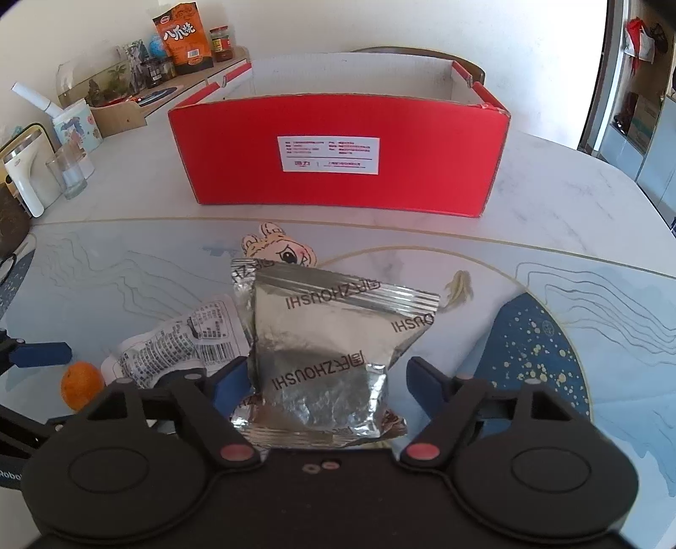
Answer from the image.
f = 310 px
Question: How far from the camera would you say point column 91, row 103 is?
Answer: 54.4 centimetres

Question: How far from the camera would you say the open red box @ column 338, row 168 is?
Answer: 24.4 centimetres

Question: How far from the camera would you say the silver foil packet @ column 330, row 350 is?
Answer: 12.9 centimetres

